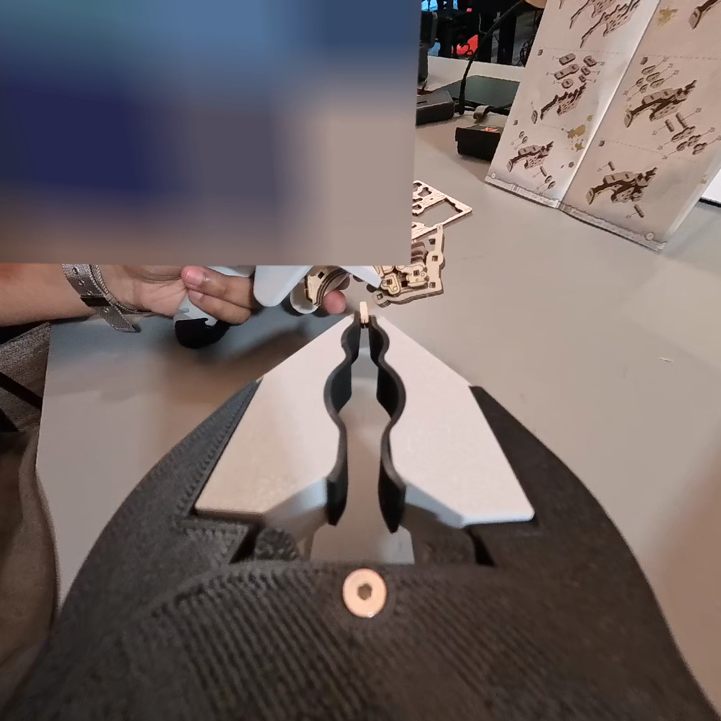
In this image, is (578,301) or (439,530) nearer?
(439,530)

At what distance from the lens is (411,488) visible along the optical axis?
0.228 feet

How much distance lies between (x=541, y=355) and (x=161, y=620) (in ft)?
0.71

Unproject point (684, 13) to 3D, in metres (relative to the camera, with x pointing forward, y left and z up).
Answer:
(0.210, -0.204, 0.218)

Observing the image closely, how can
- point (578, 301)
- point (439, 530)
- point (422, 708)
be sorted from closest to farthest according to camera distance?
point (422, 708), point (439, 530), point (578, 301)

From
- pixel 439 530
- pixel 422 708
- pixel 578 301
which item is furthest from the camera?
pixel 578 301

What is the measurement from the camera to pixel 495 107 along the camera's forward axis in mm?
478

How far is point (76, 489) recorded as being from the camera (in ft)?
0.70

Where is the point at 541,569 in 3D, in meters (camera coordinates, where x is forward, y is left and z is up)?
(0.057, -0.029, -0.033)

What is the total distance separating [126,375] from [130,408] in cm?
3.7

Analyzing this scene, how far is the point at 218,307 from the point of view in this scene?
0.795 feet

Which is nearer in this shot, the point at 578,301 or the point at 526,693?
the point at 526,693

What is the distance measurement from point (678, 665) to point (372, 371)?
18.8cm

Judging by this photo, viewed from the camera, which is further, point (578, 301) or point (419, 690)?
point (578, 301)

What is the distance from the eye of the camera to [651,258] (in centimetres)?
24.8

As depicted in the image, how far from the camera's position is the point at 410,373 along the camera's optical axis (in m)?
0.10

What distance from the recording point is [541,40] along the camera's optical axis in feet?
0.93

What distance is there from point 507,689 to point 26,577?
9.51 inches

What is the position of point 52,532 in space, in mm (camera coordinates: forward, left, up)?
(199, 166, -93)

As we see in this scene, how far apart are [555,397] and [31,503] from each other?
0.996 feet

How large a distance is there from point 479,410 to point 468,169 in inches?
15.10

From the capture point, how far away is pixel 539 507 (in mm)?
65

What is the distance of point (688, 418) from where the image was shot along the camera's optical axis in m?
0.17
